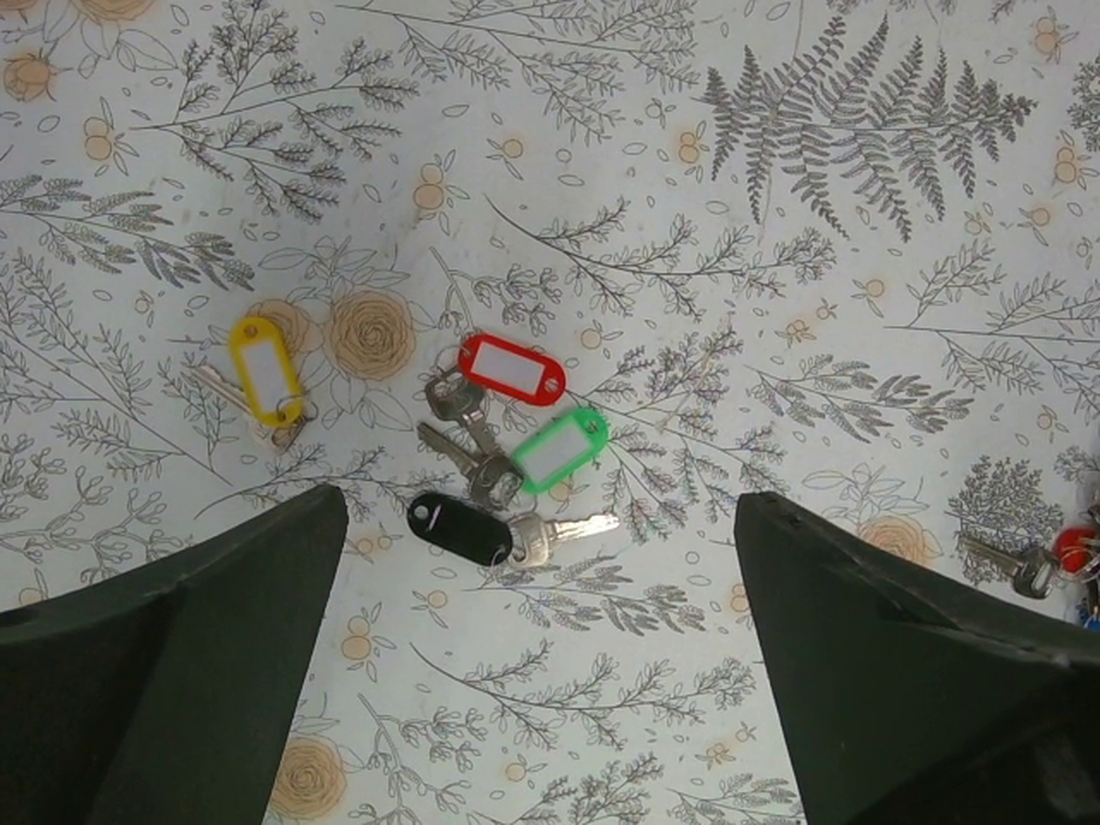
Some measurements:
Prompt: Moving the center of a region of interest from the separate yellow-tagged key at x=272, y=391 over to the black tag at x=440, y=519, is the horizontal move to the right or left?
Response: right

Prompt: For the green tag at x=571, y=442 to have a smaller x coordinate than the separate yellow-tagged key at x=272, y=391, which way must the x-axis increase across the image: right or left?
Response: left

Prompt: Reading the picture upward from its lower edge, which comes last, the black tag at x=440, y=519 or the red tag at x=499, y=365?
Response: the red tag

